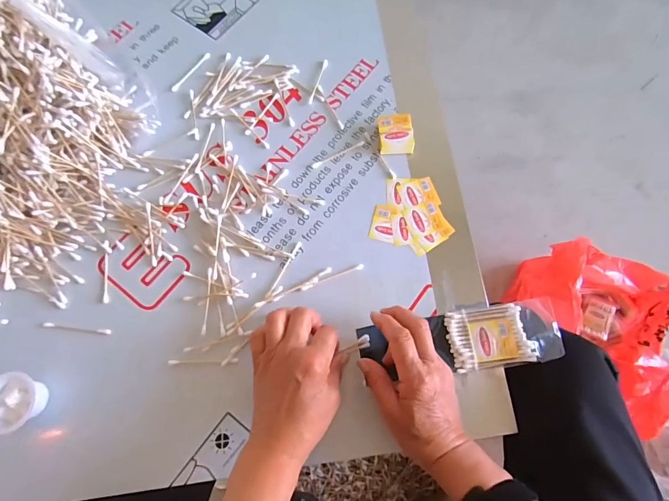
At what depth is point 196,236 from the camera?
44.8cm

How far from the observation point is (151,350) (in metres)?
0.418

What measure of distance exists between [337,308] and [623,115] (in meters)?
1.048

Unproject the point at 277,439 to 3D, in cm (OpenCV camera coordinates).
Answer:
(-4.5, 15.4, 31.2)

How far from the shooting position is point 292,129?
48.8 centimetres

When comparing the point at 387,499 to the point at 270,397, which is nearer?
the point at 270,397

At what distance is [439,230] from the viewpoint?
0.431 meters

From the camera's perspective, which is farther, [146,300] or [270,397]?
[146,300]

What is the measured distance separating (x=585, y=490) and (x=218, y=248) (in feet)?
1.394

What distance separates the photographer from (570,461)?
12.82 inches

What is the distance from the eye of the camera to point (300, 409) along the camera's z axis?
32.0 centimetres

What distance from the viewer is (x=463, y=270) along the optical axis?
0.412m

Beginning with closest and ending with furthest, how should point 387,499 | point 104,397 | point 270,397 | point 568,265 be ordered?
1. point 270,397
2. point 104,397
3. point 568,265
4. point 387,499

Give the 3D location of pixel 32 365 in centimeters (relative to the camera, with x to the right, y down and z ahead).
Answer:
(-31.5, 12.1, 42.0)

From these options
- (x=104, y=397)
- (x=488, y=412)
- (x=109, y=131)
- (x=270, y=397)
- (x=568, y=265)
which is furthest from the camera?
(x=568, y=265)

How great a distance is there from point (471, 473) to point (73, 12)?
0.632 meters

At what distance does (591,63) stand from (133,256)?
1.255 metres

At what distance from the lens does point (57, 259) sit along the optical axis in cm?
45.3

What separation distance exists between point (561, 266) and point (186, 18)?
0.713 metres

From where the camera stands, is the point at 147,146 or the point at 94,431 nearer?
the point at 94,431

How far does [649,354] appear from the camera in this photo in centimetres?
64.1

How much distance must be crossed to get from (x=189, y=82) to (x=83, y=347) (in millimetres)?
349

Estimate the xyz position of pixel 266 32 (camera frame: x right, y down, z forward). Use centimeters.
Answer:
(-9.2, -30.1, 53.0)
